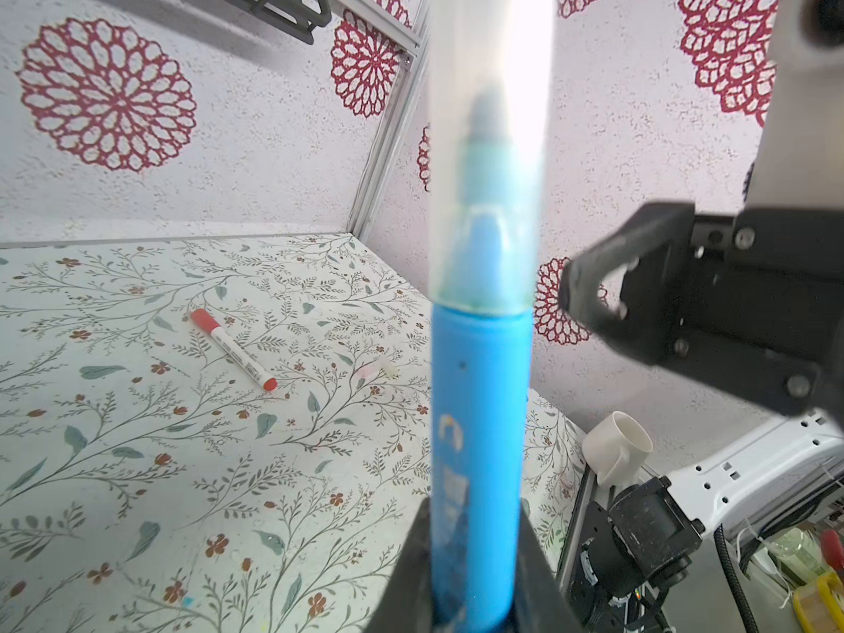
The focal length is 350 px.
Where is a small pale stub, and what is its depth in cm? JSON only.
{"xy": [376, 370], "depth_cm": 55.2}
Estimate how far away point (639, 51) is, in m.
0.57
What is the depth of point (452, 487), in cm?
5.7
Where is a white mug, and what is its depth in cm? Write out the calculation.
Position in the image: (616, 444)
Edges: (593, 472), (643, 428)
Apparent size = sqrt((643 - 593)^2 + (472 - 428)^2) = 67 px
True size ≈ 11.6 cm
Distance from the camera = focal length * true size / apparent size = 350 * 11.6 / 67 = 60.6 cm
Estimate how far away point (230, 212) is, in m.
0.65
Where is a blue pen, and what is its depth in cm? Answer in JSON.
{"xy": [479, 438], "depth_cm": 5.4}
